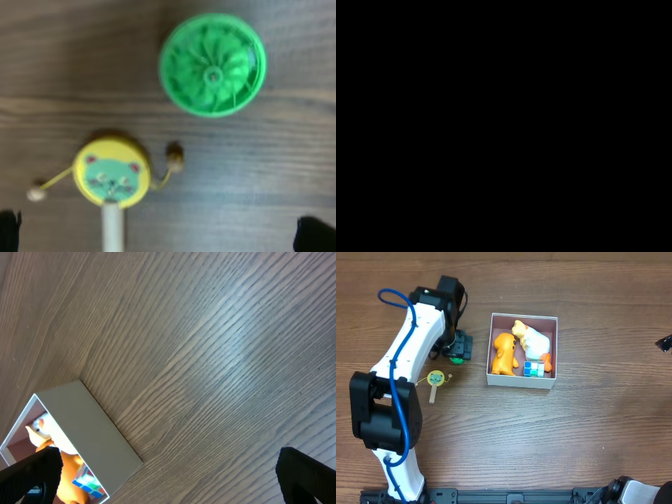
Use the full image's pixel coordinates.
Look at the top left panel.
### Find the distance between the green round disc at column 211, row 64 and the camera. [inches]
roughly 5.6 inches

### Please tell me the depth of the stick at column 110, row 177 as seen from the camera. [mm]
roughly 192 millimetres

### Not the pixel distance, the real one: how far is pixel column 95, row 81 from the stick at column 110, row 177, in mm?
roughly 62 millimetres

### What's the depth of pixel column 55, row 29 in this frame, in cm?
roughly 16.5 centimetres

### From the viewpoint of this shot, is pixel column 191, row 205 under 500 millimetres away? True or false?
true

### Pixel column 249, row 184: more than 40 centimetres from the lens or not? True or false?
false

